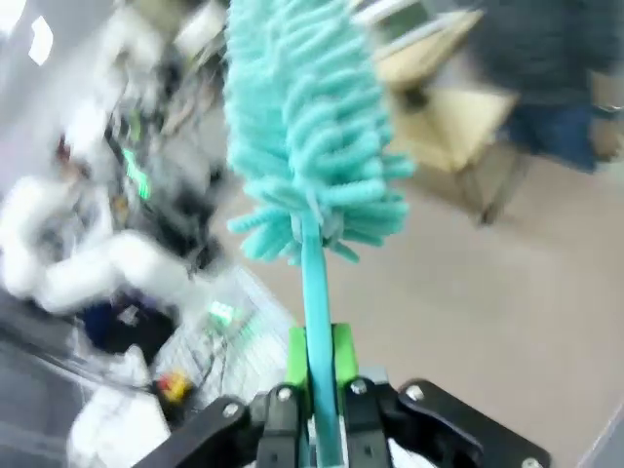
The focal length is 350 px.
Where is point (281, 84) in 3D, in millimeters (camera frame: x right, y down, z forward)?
(-14, -68, 143)

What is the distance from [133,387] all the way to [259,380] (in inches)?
17.53

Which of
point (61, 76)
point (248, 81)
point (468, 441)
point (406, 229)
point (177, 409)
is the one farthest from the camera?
point (61, 76)

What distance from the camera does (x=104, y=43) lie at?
4025mm

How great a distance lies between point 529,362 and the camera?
0.44 meters

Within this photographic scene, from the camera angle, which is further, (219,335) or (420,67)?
(219,335)

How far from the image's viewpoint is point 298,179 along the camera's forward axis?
0.458 feet

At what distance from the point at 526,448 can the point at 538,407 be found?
1.542 ft

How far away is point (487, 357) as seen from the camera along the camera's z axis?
48.8cm

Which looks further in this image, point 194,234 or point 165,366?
point 194,234

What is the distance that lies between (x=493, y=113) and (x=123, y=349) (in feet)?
7.89

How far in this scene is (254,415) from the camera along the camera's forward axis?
0.10 metres

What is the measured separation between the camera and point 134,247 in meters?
0.84

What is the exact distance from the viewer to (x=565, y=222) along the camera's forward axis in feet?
1.67

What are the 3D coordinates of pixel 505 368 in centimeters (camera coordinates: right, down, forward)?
(29.7, 19.6, 46.3)

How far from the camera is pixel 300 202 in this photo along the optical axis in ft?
0.47

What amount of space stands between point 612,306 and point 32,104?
6.09 m

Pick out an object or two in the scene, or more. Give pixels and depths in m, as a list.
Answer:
- shelf (439,107): 0.598 m
